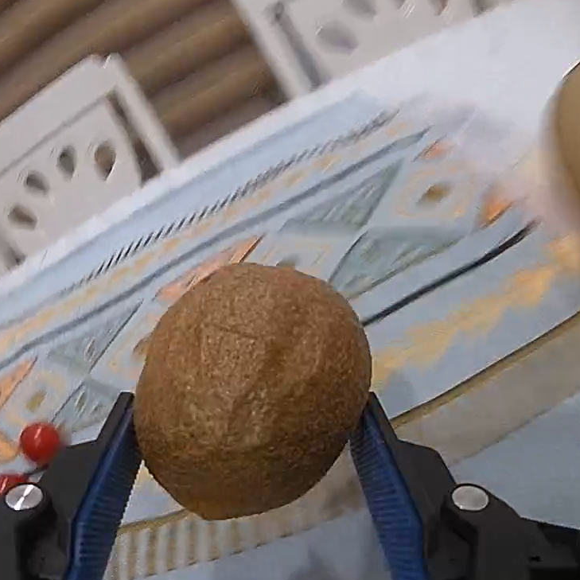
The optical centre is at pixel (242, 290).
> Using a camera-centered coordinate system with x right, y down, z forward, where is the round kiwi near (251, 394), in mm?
(1, 22, 93)
